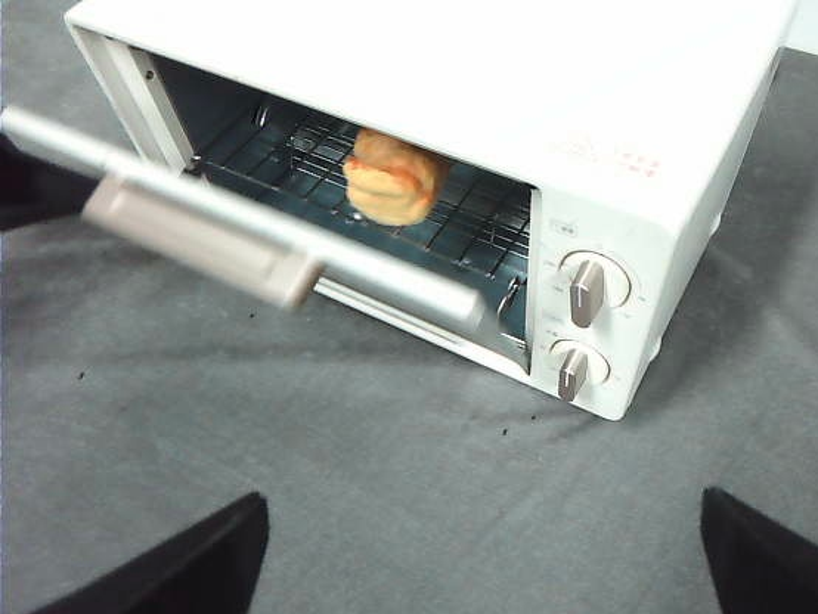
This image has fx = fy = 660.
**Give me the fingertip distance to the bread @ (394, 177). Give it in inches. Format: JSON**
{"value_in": 11.3}

